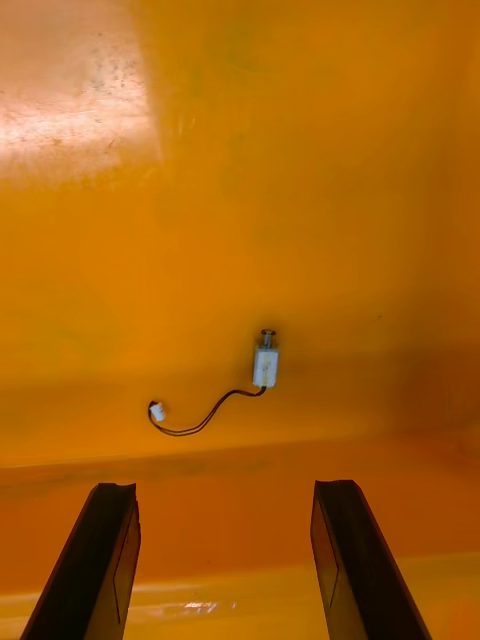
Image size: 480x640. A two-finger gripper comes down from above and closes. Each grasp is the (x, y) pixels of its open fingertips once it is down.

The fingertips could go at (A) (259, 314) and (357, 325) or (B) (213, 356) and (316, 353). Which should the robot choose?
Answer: B

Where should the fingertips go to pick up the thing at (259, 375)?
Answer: [[229, 354], [299, 355]]

